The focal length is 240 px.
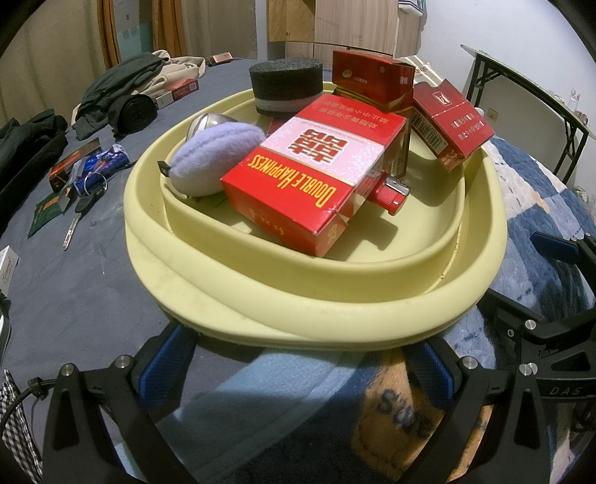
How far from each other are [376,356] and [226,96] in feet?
1.211

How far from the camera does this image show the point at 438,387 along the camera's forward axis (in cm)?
6.1

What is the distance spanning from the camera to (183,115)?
0.865ft

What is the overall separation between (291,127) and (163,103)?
336mm

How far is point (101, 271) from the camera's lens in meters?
0.115

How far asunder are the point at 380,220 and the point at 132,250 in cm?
13.2

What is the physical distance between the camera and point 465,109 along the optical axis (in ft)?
0.395

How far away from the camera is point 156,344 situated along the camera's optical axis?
72mm

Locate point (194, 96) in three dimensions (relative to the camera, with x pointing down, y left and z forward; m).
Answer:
(-0.249, 0.173, 0.313)

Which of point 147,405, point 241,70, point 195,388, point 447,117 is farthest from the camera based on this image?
point 241,70

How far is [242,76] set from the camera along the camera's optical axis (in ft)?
1.193

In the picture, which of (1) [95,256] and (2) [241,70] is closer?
(1) [95,256]

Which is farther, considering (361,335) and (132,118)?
(132,118)

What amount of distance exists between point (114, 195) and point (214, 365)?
178 mm

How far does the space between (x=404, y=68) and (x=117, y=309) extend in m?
0.207

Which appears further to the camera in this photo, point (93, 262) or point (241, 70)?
point (241, 70)

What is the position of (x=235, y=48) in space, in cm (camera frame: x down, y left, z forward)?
(-171.9, 53.8, 149.8)

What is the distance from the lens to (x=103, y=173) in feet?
0.563

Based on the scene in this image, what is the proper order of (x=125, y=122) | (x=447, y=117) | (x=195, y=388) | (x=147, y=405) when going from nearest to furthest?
(x=147, y=405)
(x=195, y=388)
(x=447, y=117)
(x=125, y=122)

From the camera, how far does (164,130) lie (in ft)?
0.783

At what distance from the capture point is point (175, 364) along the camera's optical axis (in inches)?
2.97

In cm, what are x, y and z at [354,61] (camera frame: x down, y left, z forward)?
(-10.0, -3.2, 9.8)

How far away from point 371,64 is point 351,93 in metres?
0.024
